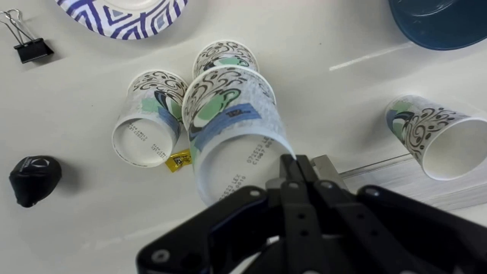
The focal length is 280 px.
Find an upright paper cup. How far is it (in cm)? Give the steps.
Location: (435, 131)
Edges: (423, 171), (445, 107)
Size in pixels = √((445 − 423)² + (171 − 107)²) = 68 px
True size ≈ 8.4 cm
Distance = focal length × true size ÷ size in pixels = 280 × 8.4 ÷ 68 = 34.6 cm
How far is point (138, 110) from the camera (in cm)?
27.8
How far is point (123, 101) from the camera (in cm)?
37.6
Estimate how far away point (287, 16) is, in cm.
34.4
